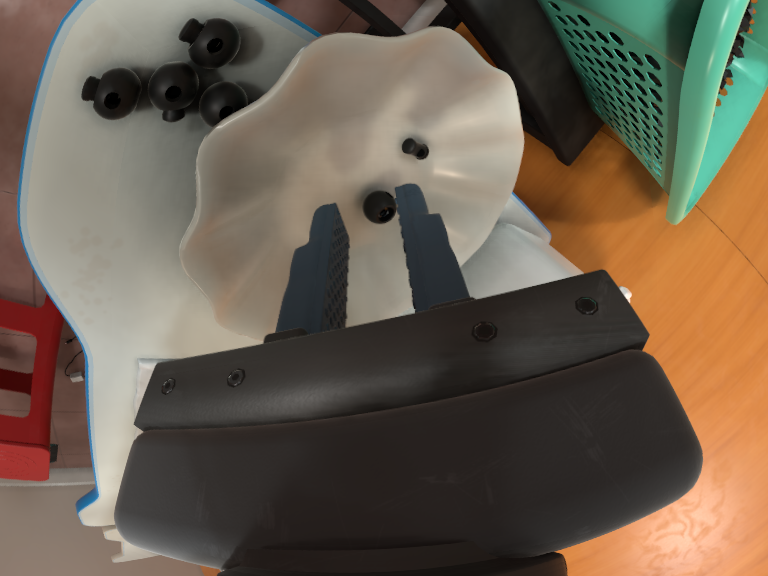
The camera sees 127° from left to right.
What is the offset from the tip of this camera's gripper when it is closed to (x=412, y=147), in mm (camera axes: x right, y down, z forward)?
(20, -37, 13)

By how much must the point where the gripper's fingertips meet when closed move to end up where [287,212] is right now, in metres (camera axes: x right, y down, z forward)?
(-0.041, -0.004, 0.013)

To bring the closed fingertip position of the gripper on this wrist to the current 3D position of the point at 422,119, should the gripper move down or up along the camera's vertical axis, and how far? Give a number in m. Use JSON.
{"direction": "up", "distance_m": 0.049}

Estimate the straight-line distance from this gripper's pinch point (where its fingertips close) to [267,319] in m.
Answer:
0.076

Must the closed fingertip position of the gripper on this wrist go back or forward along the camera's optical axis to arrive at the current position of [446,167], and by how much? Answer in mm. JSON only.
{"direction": "forward", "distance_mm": 36}

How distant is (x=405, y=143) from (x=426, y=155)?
1.3cm

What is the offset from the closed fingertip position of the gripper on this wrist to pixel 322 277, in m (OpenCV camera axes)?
(-0.013, 0.029, -0.043)

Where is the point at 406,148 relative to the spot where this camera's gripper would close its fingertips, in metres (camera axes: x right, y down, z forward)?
(0.017, -0.037, 0.014)

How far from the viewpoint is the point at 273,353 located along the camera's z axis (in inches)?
2.72

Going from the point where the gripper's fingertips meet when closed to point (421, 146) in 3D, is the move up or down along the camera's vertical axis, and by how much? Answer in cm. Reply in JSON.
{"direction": "up", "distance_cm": 3.9}

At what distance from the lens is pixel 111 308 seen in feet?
0.472

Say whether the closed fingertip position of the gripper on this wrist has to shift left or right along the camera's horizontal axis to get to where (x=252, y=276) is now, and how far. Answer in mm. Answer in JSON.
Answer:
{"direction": "left", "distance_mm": 57}

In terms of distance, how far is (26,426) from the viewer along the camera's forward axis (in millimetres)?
417

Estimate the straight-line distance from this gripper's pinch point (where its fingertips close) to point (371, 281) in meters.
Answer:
0.074

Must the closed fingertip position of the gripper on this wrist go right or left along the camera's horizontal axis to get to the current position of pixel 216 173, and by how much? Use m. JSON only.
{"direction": "left", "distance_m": 0.049}

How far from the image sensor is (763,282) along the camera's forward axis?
242mm

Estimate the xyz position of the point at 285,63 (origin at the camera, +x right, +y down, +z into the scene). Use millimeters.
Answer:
(-38, -87, 112)

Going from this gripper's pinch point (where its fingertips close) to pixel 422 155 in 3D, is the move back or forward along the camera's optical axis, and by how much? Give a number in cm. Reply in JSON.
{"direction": "forward", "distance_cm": 2.1}
